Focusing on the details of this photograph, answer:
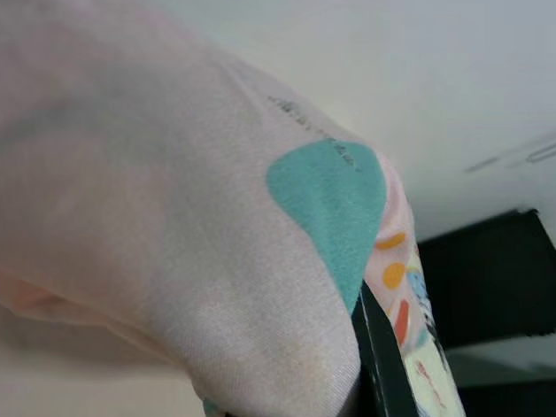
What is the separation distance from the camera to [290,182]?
7.1 cm

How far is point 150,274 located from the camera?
0.06 meters

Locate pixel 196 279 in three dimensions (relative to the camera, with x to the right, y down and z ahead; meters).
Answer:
(-0.014, 0.012, 0.062)

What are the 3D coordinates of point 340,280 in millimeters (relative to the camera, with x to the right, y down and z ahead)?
(11, 13, 66)

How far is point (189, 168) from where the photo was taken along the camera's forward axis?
7.1 centimetres

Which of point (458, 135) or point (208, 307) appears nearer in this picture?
point (208, 307)

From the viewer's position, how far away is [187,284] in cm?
6.2

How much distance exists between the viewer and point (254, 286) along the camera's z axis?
0.201 feet

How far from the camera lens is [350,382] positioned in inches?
2.46

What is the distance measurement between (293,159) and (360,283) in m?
0.03

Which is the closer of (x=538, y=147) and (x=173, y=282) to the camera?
(x=173, y=282)

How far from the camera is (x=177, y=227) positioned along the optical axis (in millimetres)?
66

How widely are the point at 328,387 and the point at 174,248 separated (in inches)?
1.41

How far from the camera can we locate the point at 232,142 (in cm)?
7.5

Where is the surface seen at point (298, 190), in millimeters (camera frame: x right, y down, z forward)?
(4, -3, 71)

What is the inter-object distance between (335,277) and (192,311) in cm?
2.6

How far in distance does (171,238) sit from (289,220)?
0.02m

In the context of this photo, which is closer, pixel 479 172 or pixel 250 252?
pixel 250 252

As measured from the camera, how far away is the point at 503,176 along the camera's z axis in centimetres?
98.8
